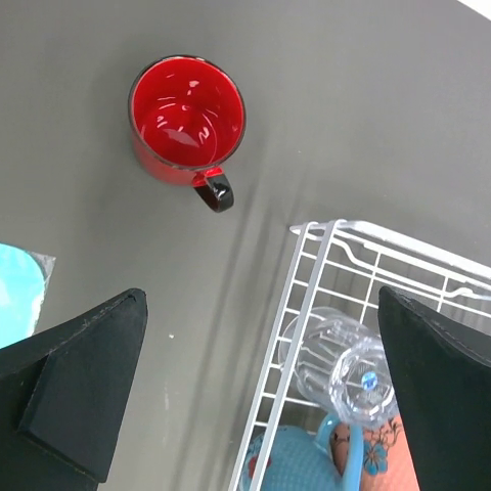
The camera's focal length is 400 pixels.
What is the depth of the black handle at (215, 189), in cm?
31.8
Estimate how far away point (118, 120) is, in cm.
36.7
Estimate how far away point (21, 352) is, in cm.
8.7
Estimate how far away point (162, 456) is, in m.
0.367
